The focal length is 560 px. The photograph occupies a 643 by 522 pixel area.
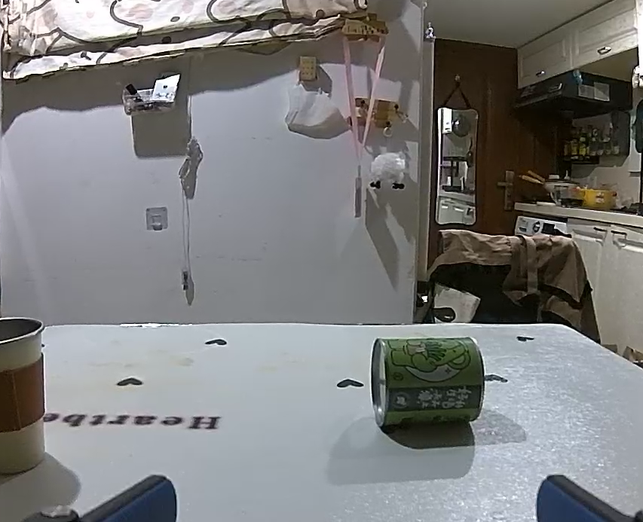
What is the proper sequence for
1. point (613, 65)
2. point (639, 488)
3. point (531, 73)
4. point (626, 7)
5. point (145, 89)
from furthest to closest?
1. point (531, 73)
2. point (613, 65)
3. point (626, 7)
4. point (145, 89)
5. point (639, 488)

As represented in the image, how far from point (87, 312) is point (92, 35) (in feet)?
2.414

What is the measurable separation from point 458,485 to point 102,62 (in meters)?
1.334

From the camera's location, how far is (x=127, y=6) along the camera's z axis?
4.242 feet

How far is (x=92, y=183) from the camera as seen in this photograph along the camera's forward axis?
1383mm

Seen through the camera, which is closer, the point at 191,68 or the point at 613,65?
the point at 191,68

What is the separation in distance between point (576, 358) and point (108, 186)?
119.1 cm

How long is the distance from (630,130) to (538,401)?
9.471ft

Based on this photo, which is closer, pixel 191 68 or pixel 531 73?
pixel 191 68

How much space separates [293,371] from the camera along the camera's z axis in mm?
607

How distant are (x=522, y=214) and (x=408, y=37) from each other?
229.1 centimetres

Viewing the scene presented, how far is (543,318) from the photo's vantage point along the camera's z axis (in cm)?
140.2

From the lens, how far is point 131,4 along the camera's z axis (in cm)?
129.3

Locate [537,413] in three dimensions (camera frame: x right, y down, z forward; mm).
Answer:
(200, 139, 478)

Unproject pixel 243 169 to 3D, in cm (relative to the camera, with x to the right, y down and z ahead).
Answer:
(-19.8, -23.2, 139.6)

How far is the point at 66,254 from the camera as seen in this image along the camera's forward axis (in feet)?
4.595

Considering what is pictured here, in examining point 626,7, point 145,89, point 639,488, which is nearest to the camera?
point 639,488

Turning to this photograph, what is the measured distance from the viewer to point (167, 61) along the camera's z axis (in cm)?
134.5

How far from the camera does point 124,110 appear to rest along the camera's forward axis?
135.9 centimetres

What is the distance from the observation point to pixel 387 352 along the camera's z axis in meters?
0.441

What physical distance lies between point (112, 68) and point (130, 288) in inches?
22.97

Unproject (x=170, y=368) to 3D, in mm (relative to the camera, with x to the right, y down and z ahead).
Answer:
(-173, 119, 614)

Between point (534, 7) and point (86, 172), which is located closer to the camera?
point (86, 172)
